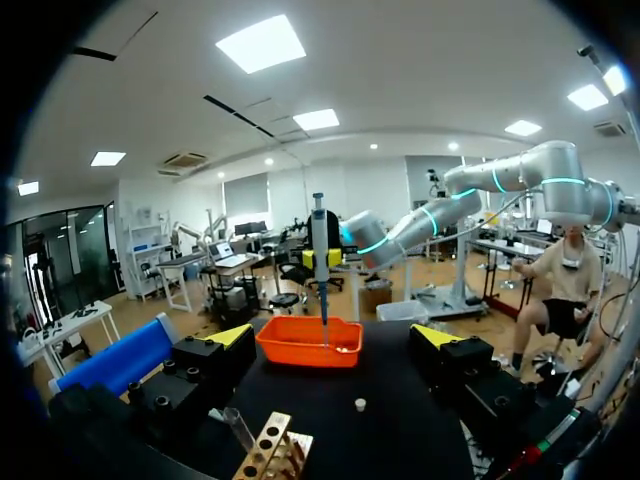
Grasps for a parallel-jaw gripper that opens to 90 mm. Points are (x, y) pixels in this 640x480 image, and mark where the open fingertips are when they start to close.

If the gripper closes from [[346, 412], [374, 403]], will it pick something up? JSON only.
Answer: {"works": true}

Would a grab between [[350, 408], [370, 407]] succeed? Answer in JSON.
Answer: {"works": true}

